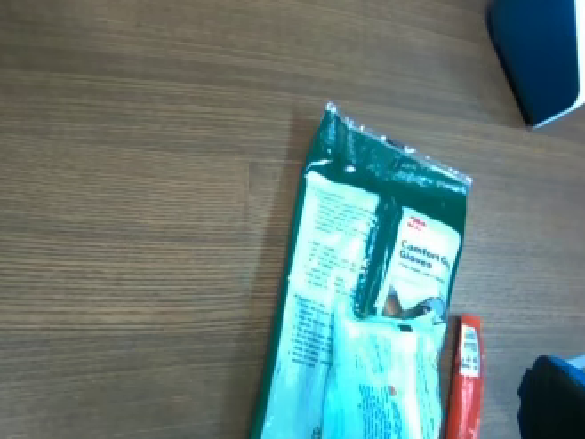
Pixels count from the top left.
How should I move, left or right, to get my gripper in line with the packet at 381,203?
=> Right.
Moving forward 14 cm along where it's aimed, does the hand stay short of the packet at 381,203? Reply YES or NO.
=> YES.
